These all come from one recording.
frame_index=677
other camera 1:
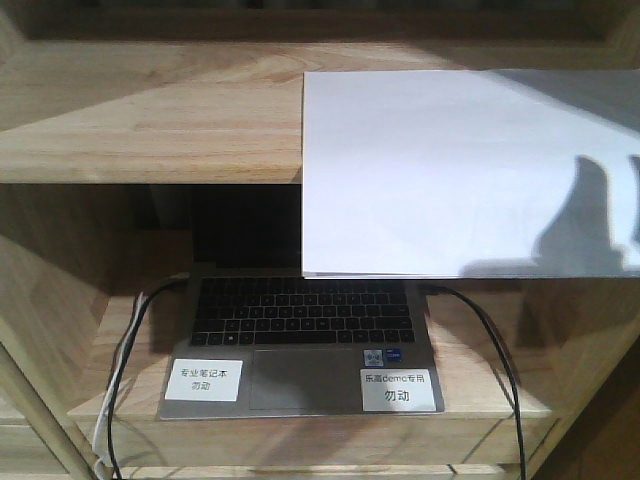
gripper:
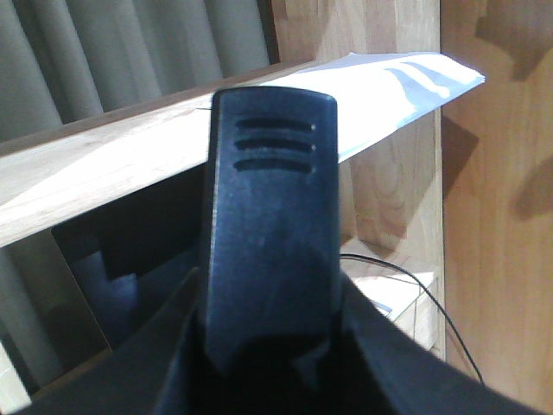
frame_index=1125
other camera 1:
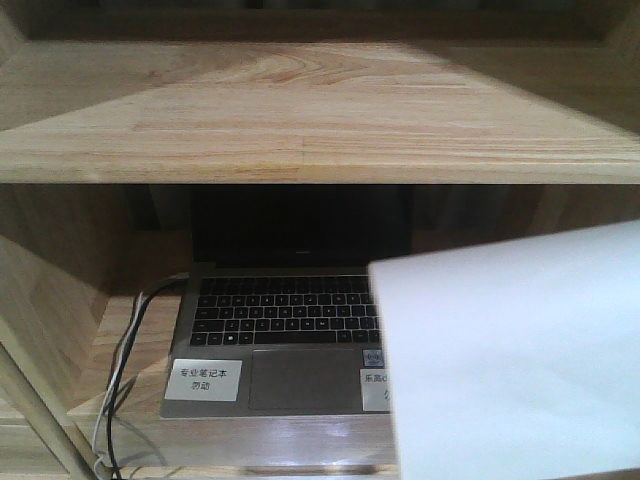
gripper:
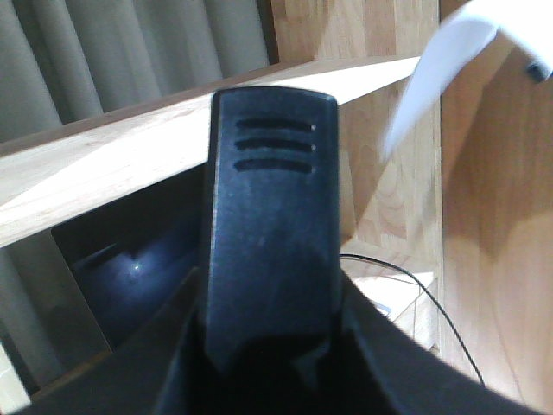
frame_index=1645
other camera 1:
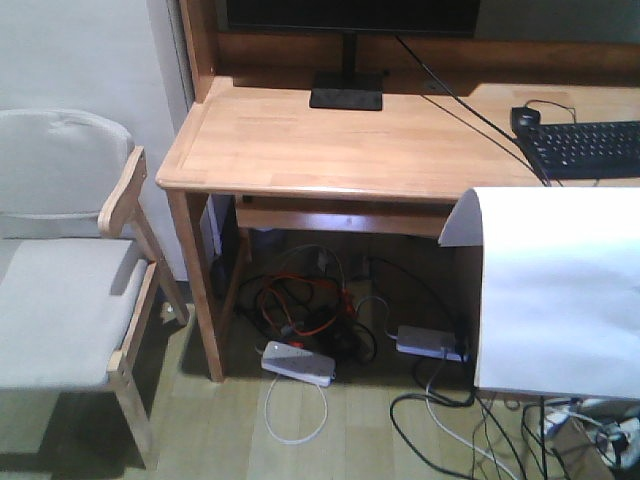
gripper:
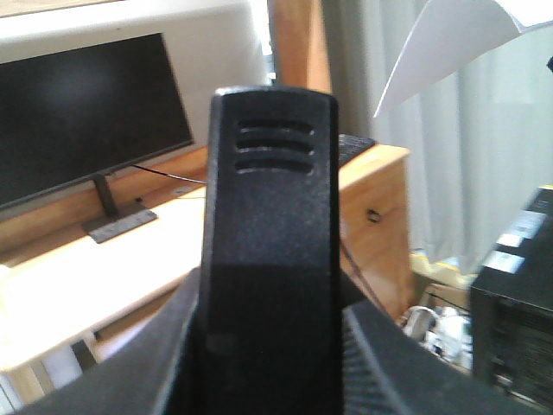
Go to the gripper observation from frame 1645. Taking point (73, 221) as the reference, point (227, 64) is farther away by 0.751 m.
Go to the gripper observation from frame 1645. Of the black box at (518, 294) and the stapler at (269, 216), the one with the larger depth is the black box.
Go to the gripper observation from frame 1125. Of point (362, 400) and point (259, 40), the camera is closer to point (362, 400).
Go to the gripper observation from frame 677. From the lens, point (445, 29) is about 0.625 m away.
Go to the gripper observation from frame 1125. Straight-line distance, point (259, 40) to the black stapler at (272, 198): 0.792 m.
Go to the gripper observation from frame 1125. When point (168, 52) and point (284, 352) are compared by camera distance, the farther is point (168, 52).
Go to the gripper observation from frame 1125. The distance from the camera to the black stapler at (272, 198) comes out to 0.096 m.
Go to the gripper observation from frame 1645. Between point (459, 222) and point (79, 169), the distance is 1.414 m.
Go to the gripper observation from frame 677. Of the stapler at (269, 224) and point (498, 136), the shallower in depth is the stapler at (269, 224).
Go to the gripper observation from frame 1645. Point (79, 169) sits 1.091 m from the camera.
